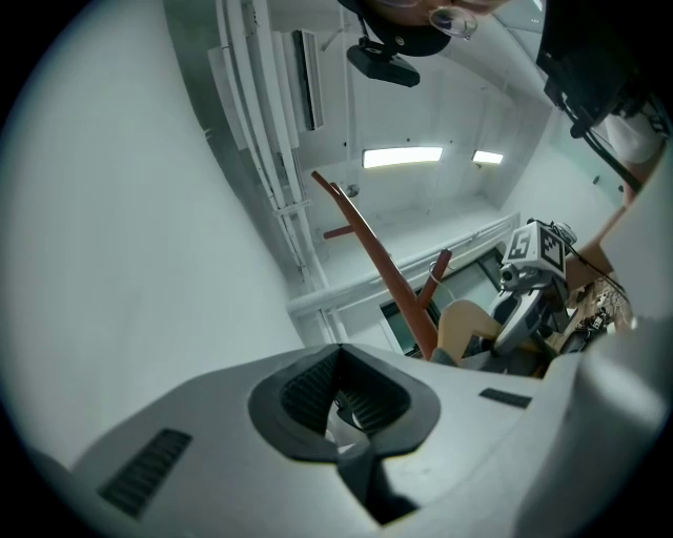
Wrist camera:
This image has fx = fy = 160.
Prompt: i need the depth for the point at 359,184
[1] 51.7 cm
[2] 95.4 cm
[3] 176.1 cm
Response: [3] 176.1 cm

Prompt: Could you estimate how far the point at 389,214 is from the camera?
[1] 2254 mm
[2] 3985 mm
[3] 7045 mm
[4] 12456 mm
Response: [1] 2254 mm

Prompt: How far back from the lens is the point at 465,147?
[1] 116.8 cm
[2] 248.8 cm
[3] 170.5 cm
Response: [3] 170.5 cm

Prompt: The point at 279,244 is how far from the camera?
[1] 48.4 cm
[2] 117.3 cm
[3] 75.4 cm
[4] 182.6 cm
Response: [4] 182.6 cm

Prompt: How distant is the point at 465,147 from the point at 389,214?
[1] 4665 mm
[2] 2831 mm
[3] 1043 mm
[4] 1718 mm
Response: [4] 1718 mm

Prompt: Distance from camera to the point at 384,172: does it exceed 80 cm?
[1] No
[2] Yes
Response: [2] Yes

